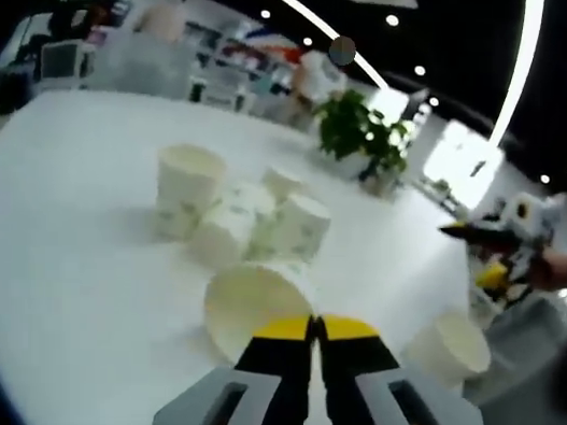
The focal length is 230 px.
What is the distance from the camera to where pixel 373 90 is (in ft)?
16.801

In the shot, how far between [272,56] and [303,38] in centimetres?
98.7

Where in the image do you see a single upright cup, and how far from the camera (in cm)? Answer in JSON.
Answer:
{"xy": [449, 344], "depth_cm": 11.0}

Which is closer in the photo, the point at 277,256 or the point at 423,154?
the point at 277,256

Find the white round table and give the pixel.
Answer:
[61,265]

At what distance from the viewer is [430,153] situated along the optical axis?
170.83 inches

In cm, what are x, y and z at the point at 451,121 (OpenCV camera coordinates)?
(378.3, -216.6, 392.6)

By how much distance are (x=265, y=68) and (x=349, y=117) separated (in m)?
4.446

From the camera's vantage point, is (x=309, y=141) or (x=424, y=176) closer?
(x=309, y=141)

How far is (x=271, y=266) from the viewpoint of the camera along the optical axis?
4.78 inches

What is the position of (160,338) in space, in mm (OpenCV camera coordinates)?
(-94, 91, 134)

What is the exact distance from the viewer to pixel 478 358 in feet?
0.326

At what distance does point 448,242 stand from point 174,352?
95.0cm

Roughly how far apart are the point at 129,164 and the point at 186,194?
0.662 feet

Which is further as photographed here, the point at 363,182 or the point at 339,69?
the point at 339,69

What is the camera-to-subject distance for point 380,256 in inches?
15.32

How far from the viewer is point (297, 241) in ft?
0.735

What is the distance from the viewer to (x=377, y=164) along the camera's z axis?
2.520ft

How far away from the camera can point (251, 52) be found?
13.637 feet
